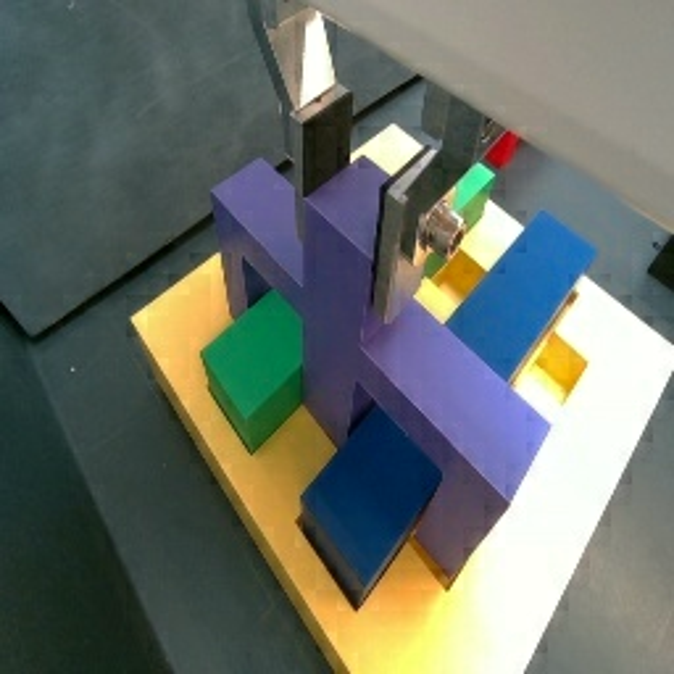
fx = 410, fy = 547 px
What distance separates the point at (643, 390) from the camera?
8.9 inches.

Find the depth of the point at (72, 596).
6.9 inches.

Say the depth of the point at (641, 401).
8.8 inches.

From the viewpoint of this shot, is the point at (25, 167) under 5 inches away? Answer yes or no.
No.

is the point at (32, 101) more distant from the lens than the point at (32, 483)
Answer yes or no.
Yes.

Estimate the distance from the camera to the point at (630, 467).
10.4 inches.

